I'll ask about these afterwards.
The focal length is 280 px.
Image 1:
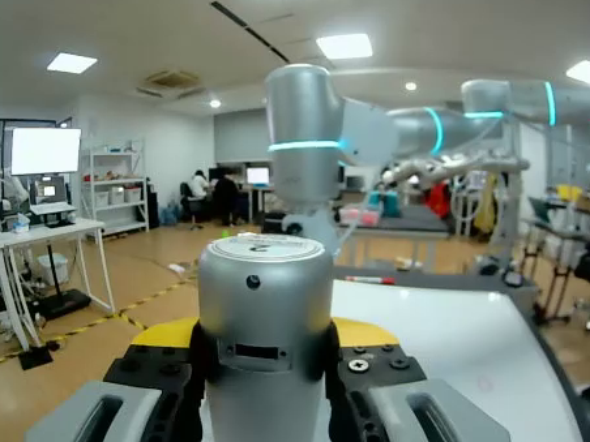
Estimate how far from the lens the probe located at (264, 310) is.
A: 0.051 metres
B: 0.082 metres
B

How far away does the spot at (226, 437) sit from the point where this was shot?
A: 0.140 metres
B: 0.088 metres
B

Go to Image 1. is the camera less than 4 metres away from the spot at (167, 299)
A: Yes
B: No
A

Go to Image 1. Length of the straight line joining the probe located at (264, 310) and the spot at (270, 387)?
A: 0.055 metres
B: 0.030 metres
B

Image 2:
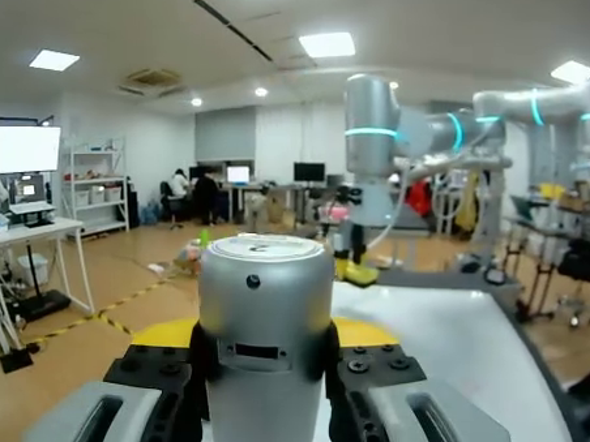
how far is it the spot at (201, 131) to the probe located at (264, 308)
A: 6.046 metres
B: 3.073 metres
A

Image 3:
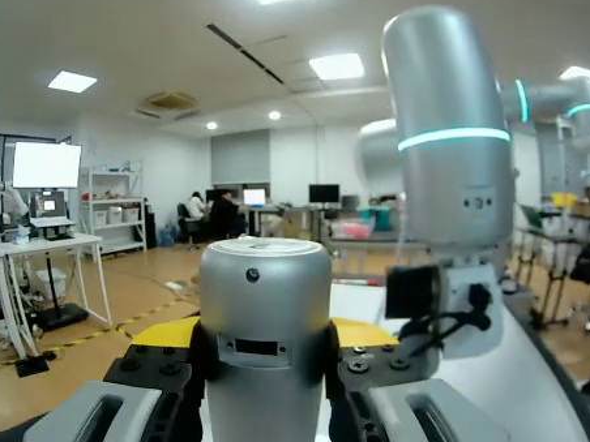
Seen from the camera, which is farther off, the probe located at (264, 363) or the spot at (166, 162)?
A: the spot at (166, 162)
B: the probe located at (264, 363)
A

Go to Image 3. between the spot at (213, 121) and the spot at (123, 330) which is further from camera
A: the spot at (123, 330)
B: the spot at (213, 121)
B

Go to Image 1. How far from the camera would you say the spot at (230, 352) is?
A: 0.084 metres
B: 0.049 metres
A

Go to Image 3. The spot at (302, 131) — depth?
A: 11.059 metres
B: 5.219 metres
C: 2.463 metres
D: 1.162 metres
B

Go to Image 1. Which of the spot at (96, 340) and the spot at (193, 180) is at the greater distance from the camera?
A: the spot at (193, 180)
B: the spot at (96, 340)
A

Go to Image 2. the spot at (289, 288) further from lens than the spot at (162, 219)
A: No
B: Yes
A

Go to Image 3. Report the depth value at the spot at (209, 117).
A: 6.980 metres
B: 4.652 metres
B

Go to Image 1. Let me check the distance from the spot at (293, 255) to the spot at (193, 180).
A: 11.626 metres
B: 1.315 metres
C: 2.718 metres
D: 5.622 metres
D

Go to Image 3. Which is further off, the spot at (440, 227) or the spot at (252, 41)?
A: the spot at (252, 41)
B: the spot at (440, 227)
A

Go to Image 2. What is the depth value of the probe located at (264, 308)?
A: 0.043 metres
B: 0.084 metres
B

